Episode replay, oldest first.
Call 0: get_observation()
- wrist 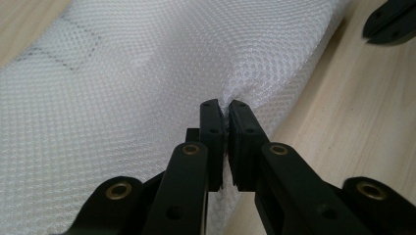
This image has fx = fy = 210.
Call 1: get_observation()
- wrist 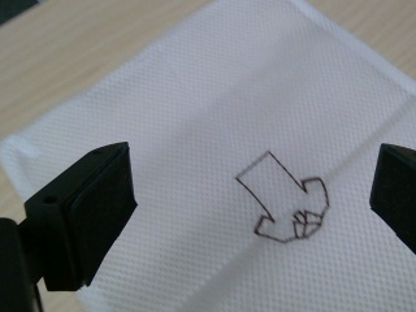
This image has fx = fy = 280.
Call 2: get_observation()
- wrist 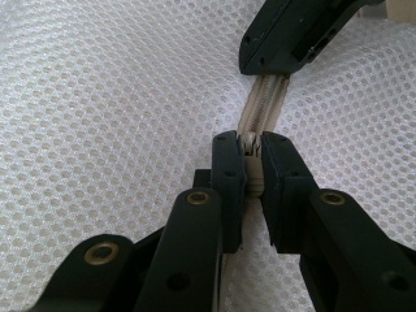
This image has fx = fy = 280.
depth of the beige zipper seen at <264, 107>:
5 inches
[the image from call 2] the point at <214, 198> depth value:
3 inches
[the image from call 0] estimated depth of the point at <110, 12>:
7 inches
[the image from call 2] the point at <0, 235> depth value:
4 inches
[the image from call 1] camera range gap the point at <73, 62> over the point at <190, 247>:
3 inches
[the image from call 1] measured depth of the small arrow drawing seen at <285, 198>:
8 inches
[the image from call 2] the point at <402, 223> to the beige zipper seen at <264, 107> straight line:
3 inches
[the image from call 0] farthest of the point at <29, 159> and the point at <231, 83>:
the point at <29, 159>
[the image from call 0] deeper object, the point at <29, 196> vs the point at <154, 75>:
the point at <154, 75>
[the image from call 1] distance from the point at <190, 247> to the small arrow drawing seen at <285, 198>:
3 inches
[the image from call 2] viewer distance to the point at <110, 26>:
5 inches
